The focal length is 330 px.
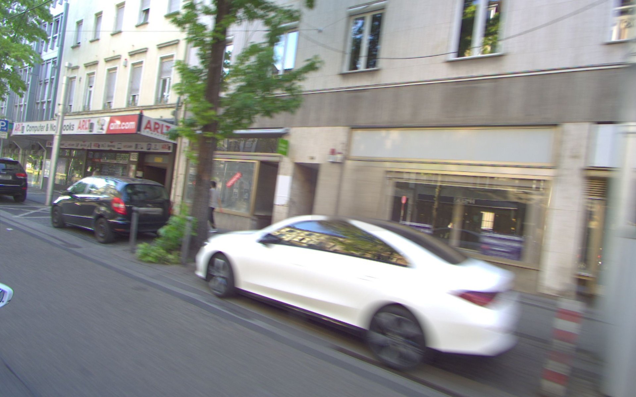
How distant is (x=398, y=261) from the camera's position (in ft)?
11.9

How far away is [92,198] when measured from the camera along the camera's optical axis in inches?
324

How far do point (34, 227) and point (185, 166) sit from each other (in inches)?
233

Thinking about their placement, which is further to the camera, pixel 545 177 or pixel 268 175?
pixel 268 175

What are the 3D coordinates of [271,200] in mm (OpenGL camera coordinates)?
(-1898, 268, -12893)

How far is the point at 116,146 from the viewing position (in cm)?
1725

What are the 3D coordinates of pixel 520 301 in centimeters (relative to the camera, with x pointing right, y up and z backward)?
(413, -186, -673)

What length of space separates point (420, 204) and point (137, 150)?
14447mm

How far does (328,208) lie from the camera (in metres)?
10.2

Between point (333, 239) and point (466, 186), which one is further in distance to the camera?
point (466, 186)

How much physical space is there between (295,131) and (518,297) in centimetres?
788

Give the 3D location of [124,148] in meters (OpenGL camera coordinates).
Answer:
(-10.01, 2.91, -16.79)

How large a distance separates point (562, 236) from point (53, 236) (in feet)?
39.6

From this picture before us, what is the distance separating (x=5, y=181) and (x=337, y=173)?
1335 centimetres

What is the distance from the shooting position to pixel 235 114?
24.6ft

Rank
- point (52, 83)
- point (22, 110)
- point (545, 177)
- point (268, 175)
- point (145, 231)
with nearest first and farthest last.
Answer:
point (545, 177) → point (145, 231) → point (268, 175) → point (52, 83) → point (22, 110)

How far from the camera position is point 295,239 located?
185 inches

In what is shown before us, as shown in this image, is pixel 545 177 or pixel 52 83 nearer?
pixel 545 177

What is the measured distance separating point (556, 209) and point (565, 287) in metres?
1.65

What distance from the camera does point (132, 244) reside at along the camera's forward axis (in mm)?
7026

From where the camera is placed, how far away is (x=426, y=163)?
8786 mm

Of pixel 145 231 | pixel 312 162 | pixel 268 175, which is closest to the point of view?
pixel 145 231

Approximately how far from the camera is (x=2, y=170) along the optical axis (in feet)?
42.3
